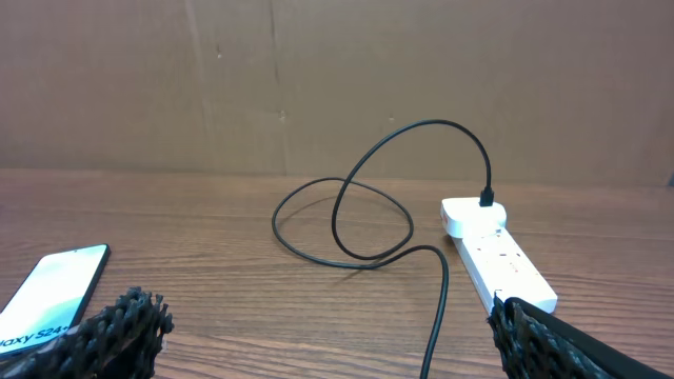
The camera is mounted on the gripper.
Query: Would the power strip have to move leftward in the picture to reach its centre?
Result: yes
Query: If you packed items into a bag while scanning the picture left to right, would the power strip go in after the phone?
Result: yes
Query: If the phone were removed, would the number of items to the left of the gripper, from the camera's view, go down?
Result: yes
